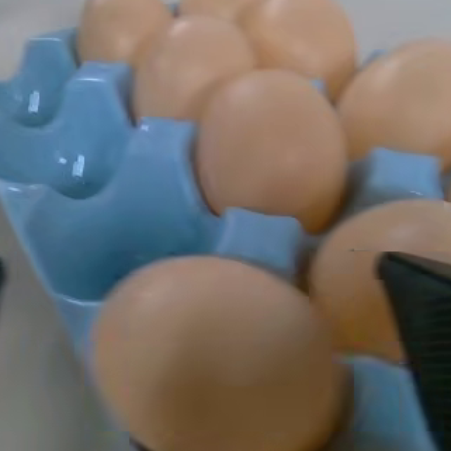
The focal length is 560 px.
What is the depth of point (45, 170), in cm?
17.8
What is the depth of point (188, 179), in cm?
15.1
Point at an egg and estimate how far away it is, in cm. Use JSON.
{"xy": [219, 375], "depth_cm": 9.8}
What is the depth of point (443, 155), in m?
0.165
